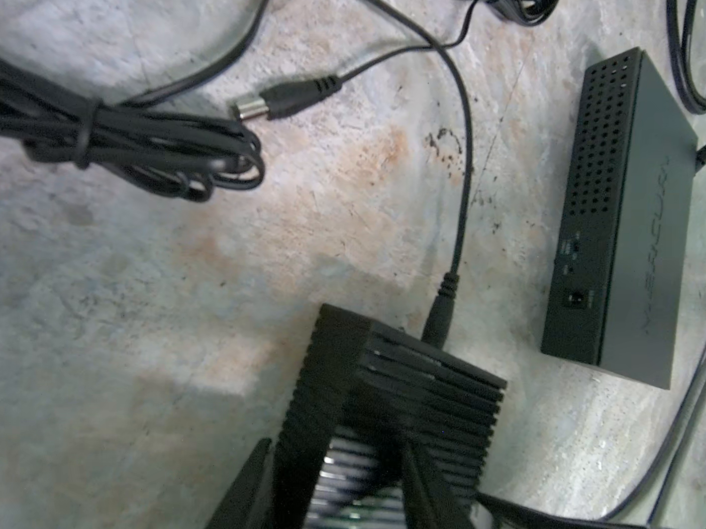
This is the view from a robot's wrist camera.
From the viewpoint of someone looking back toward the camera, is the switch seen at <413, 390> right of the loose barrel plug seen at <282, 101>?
no
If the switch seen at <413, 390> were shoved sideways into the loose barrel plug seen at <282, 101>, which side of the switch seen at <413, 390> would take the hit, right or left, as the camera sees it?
left
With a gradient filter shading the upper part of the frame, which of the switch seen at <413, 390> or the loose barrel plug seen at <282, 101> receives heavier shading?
the loose barrel plug
